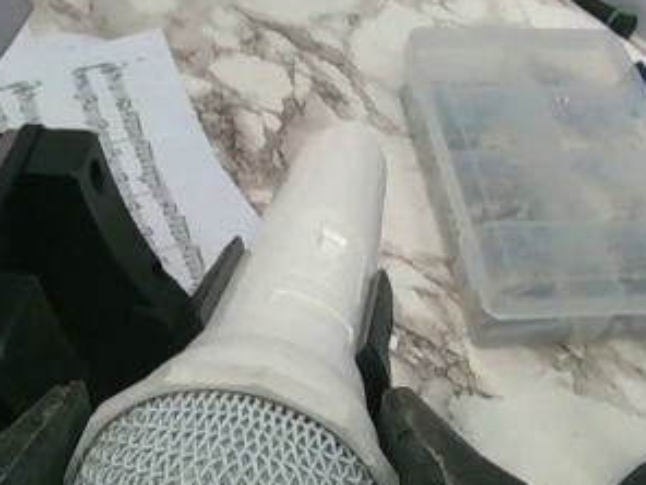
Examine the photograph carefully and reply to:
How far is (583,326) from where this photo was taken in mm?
426

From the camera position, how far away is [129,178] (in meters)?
0.47

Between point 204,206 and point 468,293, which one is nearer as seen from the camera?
point 468,293

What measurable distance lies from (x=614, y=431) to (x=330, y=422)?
32.4 centimetres

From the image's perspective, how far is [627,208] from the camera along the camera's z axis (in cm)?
44.8

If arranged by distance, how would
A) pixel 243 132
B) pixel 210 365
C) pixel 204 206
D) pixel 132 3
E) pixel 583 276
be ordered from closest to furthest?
1. pixel 210 365
2. pixel 583 276
3. pixel 204 206
4. pixel 243 132
5. pixel 132 3

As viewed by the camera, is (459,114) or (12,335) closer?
(12,335)

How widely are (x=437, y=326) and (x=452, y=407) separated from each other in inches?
1.81

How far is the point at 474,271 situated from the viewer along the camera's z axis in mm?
413

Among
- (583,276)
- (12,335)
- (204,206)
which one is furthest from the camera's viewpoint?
(204,206)

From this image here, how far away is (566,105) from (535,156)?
0.05 m

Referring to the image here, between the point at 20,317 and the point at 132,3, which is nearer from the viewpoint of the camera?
the point at 20,317

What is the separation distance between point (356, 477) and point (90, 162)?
0.10 meters

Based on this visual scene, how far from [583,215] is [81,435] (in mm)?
360

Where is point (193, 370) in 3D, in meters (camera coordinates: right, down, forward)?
(-0.019, 0.019, 0.125)

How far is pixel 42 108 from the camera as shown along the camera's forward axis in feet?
1.59

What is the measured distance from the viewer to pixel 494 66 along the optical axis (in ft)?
1.66

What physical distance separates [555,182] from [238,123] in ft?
0.60

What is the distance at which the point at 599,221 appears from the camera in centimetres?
43.6

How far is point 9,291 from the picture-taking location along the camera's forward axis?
157 mm

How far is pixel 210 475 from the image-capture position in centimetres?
10.9

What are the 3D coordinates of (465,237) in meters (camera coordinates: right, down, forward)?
(0.070, -0.002, 0.426)

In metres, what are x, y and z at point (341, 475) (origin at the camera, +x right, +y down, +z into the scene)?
(0.003, 0.032, 0.117)
